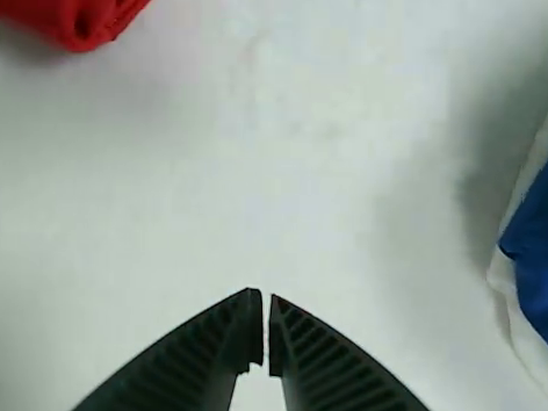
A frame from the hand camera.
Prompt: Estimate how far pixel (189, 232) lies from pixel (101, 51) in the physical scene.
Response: About 71 millimeters.

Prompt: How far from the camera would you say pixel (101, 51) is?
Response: About 191 millimeters.

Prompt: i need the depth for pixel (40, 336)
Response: About 189 millimeters.

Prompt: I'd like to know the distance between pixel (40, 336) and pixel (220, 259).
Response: About 69 millimeters.

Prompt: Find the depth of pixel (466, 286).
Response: About 215 millimeters.

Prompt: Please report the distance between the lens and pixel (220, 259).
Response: About 199 millimeters.

